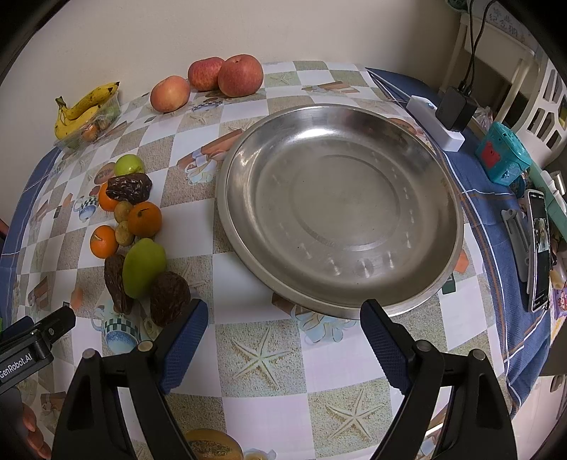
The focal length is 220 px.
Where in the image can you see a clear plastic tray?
(106, 113)

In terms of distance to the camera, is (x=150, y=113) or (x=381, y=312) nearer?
(x=381, y=312)

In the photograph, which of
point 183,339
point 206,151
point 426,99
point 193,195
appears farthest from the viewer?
point 426,99

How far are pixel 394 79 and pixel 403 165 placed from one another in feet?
1.085

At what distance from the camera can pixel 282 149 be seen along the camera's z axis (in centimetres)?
22.6

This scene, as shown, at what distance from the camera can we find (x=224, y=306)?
0.540 ft

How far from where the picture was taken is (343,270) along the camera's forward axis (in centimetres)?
17.4

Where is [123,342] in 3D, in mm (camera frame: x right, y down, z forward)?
(-149, 93, 147)

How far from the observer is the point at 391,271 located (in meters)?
0.171

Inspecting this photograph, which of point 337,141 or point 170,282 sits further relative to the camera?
point 337,141

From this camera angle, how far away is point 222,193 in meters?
0.168

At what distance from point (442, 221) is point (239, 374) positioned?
0.745 ft

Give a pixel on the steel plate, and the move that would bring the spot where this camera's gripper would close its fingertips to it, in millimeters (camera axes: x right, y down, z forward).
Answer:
(233,226), offset (-37, -49, 28)

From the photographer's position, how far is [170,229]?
0.195m

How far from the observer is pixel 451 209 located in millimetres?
163

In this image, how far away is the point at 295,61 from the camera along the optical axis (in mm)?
340

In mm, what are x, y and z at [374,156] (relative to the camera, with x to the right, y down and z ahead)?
(106, -99, 219)

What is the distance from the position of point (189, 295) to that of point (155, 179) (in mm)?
160

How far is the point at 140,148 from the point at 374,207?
0.322m
